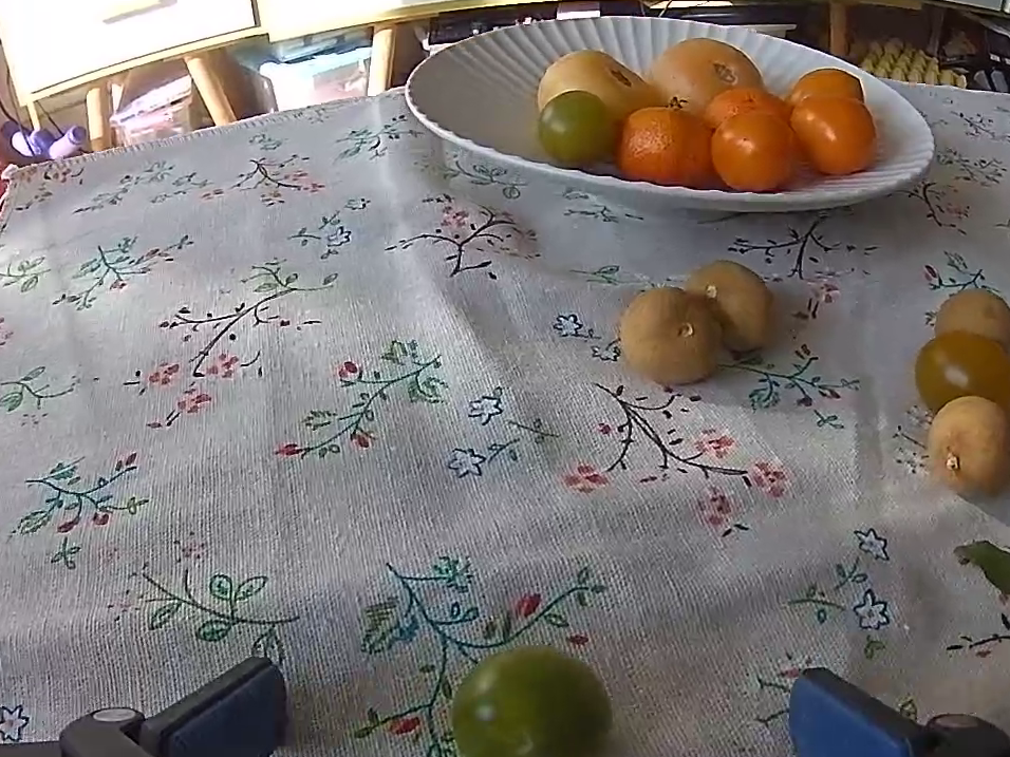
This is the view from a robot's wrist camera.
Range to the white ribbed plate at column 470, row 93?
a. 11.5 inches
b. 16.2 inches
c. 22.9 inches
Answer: a.
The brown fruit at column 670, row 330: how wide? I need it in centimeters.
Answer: 2.7 centimeters
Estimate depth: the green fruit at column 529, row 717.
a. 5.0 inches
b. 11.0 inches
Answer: a.
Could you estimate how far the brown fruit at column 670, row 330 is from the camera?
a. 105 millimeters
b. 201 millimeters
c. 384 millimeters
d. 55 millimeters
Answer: b.
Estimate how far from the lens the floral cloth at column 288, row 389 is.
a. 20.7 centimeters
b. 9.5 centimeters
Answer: a.
